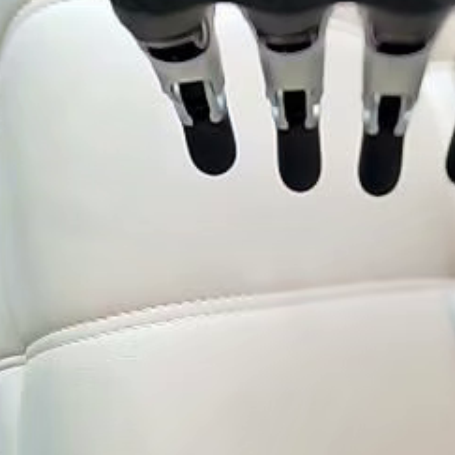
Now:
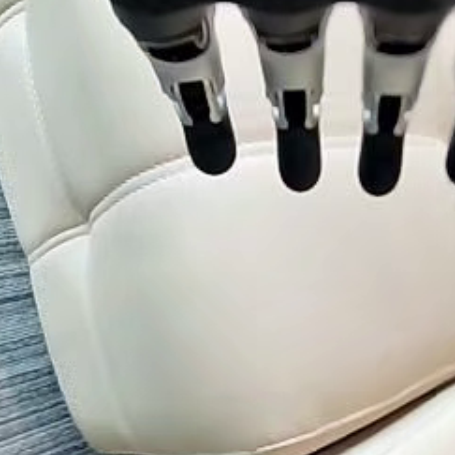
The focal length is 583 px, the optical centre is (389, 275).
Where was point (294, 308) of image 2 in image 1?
out of view
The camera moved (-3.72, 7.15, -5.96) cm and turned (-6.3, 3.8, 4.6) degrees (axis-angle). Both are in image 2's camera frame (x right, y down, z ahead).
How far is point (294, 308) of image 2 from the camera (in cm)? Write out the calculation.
Match in image 1: out of view, so can't triangulate
Depth ≈ 35.9 cm
